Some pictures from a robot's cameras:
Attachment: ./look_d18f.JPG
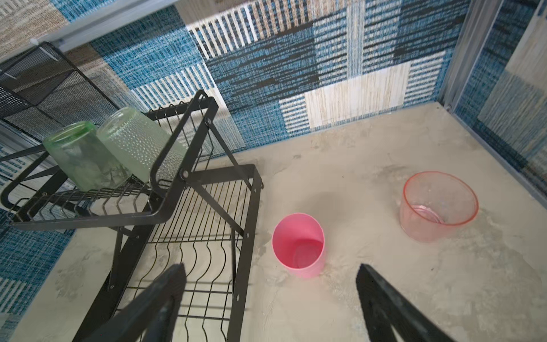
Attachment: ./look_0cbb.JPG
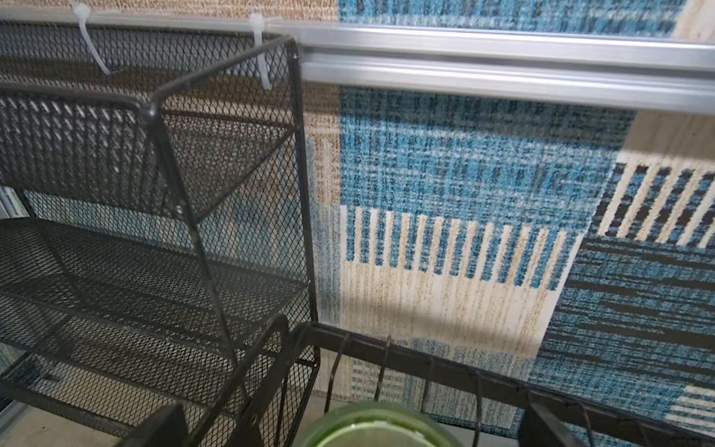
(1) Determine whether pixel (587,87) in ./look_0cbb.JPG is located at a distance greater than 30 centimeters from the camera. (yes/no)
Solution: no
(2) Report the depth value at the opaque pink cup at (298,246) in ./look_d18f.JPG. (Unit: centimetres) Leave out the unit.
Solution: 37.2
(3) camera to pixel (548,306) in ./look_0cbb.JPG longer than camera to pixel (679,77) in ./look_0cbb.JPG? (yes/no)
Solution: yes
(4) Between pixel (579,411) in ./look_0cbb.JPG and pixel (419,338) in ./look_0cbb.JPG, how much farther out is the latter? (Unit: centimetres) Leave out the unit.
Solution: 21.9
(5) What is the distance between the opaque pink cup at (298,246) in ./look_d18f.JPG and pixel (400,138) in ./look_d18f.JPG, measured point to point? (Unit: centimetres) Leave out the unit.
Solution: 34.0
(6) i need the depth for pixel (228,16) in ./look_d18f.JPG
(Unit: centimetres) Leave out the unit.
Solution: 38.8
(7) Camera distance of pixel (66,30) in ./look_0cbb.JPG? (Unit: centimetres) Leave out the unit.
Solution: 24.0
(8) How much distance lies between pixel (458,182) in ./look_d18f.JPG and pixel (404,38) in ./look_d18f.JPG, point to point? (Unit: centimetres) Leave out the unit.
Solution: 31.9
